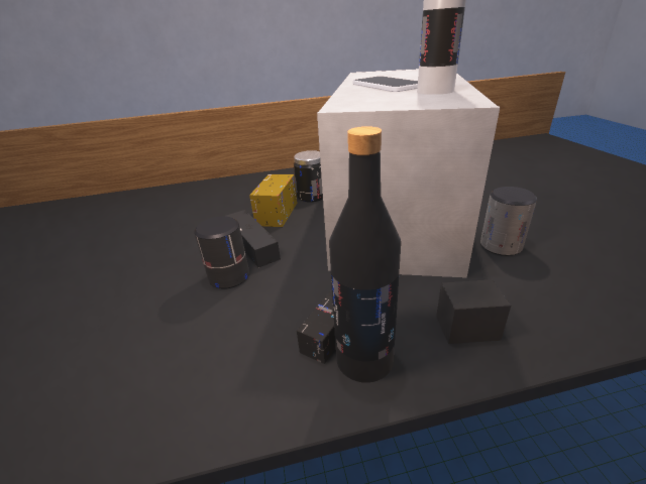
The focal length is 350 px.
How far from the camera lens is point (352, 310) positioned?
0.376 metres

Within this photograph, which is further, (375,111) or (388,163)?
(388,163)

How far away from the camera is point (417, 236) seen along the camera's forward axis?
571 mm

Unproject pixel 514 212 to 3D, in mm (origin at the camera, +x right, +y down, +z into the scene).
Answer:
(326, -51, 593)

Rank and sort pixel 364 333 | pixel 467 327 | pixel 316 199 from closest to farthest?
pixel 364 333
pixel 467 327
pixel 316 199

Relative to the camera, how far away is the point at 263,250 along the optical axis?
650 millimetres

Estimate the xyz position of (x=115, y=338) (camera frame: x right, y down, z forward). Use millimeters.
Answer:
(-315, 146, 528)

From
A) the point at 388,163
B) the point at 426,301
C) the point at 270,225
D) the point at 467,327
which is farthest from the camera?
the point at 270,225

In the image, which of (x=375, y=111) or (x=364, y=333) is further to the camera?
(x=375, y=111)

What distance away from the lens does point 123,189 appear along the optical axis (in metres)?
1.046

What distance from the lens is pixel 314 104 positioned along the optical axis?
41.03 inches

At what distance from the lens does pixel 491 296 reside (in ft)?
1.505

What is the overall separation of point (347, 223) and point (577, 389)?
1.245 meters

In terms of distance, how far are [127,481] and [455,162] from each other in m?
0.548

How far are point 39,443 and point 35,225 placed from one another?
690 mm

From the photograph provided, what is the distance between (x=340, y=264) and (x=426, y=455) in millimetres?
917

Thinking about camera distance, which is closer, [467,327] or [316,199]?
[467,327]

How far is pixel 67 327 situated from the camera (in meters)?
0.556

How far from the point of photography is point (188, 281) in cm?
63.8

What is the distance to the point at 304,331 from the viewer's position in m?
0.456

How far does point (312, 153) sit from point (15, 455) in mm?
738

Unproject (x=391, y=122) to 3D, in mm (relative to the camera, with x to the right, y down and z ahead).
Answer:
(95, -166, 483)

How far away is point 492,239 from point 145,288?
63.7 cm
